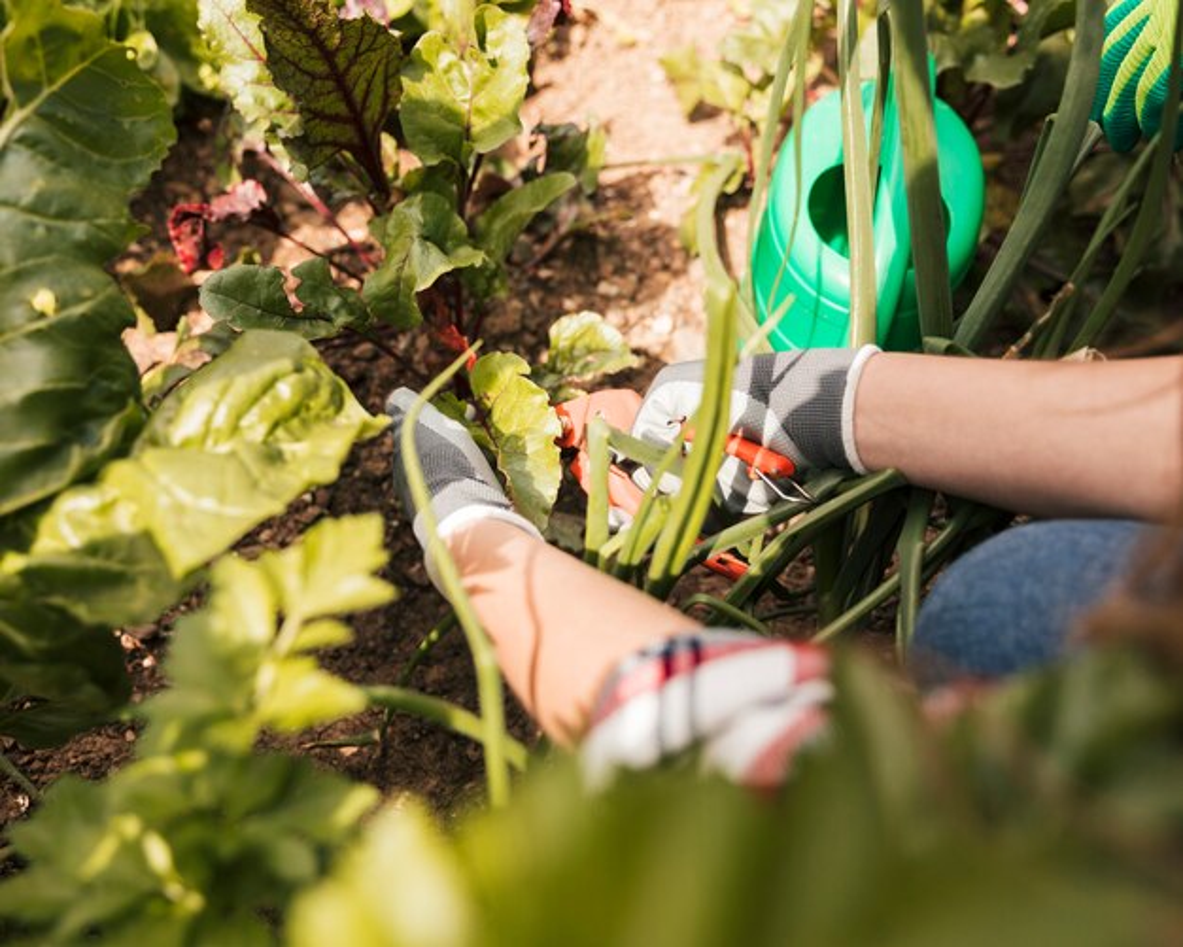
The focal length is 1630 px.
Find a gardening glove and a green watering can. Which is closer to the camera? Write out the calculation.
Gardening glove: at (766, 416), depth ≈ 101.2 cm
Green watering can: at (828, 229), depth ≈ 123.3 cm
Depths: 101.2 < 123.3
Closer: gardening glove
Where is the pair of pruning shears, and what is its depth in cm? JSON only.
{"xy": [624, 484], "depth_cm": 107.5}
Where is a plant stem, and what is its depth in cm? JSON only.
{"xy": [462, 603], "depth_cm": 76.3}
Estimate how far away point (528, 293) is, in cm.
128.3
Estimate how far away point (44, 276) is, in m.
0.824
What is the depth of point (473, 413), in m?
1.107
